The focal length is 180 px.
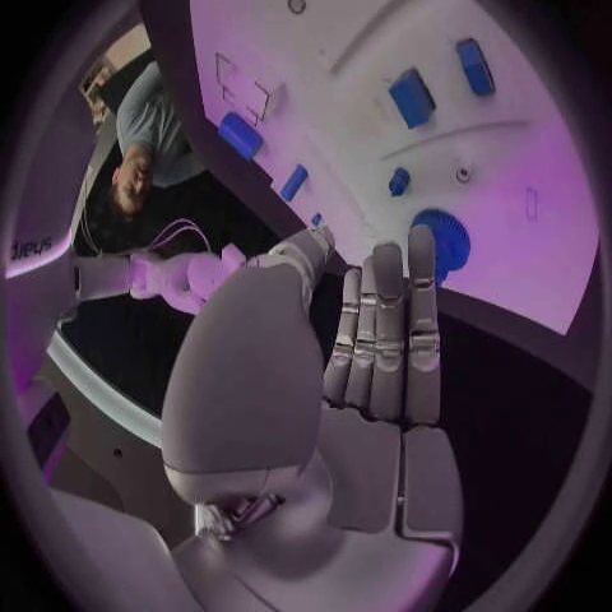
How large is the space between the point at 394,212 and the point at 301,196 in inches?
6.56

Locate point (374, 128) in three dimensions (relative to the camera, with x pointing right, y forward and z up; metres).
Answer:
(0.050, 0.099, 0.109)

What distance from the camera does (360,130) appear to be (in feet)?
0.357

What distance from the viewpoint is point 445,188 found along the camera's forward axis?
0.096 meters

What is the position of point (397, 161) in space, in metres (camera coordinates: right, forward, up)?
(0.072, 0.111, 0.095)

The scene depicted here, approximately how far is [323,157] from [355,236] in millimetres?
123

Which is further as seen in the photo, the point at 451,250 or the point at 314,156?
the point at 314,156

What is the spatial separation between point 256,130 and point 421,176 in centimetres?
21.7

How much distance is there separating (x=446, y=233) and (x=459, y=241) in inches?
0.53

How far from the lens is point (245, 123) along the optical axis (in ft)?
0.592

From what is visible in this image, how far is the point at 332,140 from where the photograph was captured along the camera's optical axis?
138mm

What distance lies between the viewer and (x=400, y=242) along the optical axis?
0.195 m

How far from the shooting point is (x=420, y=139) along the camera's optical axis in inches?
3.18

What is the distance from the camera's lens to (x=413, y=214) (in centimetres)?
14.4

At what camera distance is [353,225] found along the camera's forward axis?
0.241 metres

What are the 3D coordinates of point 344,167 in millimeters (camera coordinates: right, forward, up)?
(39, 159, 118)

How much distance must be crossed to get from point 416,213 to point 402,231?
0.037 metres

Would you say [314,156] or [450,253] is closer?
[450,253]

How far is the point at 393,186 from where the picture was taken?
4.56 inches
